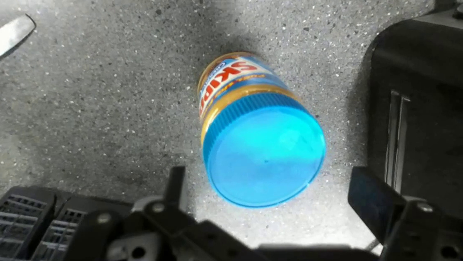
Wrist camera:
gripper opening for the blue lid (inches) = 3
